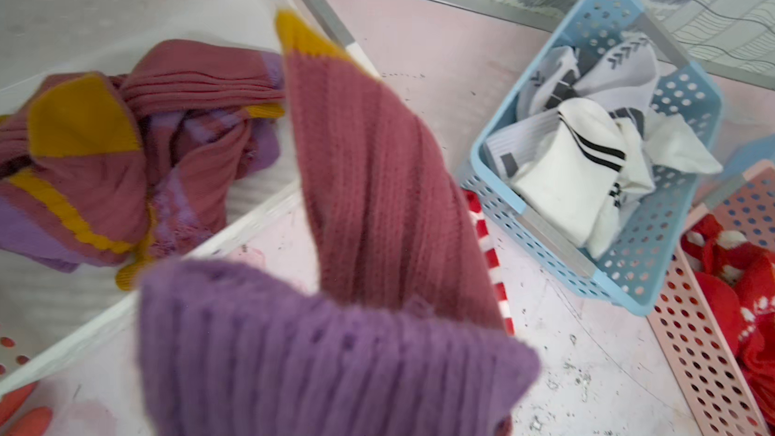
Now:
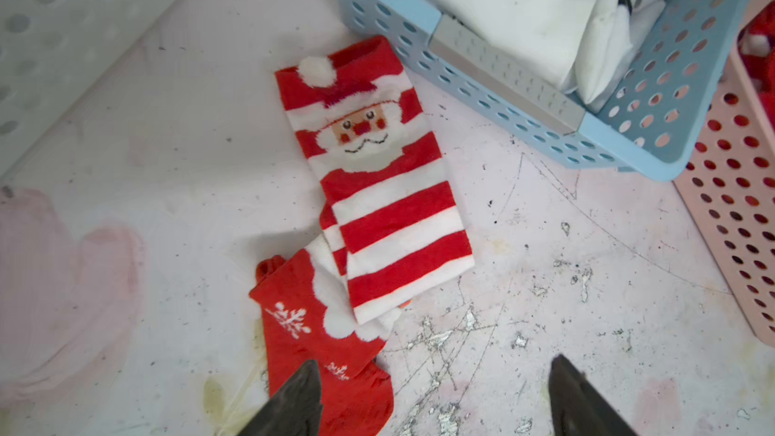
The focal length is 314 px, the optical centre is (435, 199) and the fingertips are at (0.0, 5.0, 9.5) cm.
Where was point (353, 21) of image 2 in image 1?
[462, 184]
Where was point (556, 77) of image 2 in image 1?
[578, 241]
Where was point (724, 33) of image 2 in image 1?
[673, 232]
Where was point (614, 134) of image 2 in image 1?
[609, 280]
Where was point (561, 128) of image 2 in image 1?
[581, 273]
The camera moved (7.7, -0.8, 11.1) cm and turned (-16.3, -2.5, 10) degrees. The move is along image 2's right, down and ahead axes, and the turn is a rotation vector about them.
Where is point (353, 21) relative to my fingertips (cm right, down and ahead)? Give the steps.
Same point in image 1: (462, 184)
Lens distortion: small
With the camera's turn undone = (462, 184) rotated by (16.3, 2.5, -10) degrees = (467, 85)
Shift in x = 467 − 353 = 114 px
Pixels from centre = 467 − 435 = 32 px
Depth = (focal length × move right − pixels from centre × move ahead) / shift = (314 × 7.7 − 32 × 11.1) / 114 = (2417.8 − 355.2) / 114 = 2062.6 / 114 = 18.1 cm
Right of the camera ≈ -4.7 cm
Down from the camera ≈ -9.6 cm
From the fingertips = (right, down, depth) − fingertips = (-4.7, -9.6, 18.1) − (0.0, 5.0, 9.5) = (-4.7, -14.6, 8.6) cm
Between the fingers? no
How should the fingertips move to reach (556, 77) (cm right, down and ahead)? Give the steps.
Same point in image 1: (578, 241)
Lens distortion: small, but non-square pixels can throw off triangulation
Depth by eye ≈ 17.0 cm
Right of the camera ≈ 6.6 cm
Down from the camera ≈ -6.2 cm
From the fingertips = (right, down, depth) − fingertips = (6.6, -6.2, 17.0) − (0.0, 5.0, 9.5) = (6.6, -11.2, 7.5) cm
Between the fingers? no
